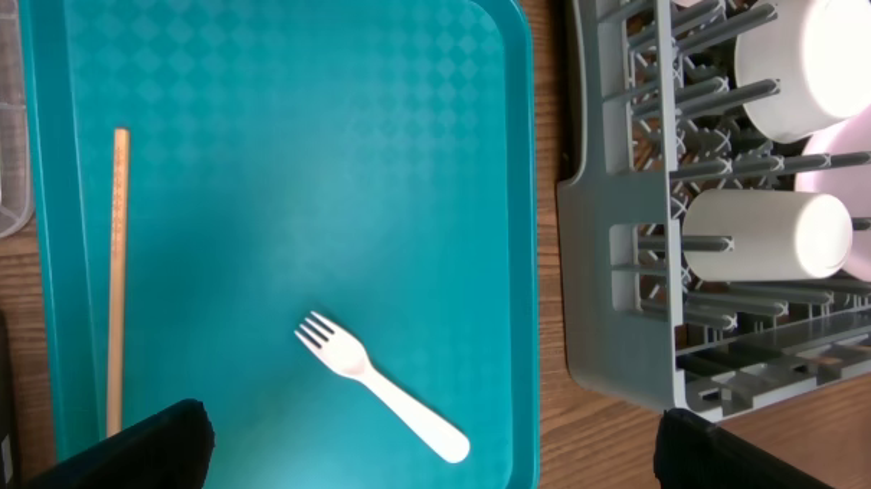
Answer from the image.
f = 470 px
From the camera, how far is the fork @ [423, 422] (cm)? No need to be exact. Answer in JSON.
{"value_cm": 33}
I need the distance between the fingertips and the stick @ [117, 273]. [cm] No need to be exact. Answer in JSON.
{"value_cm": 25}
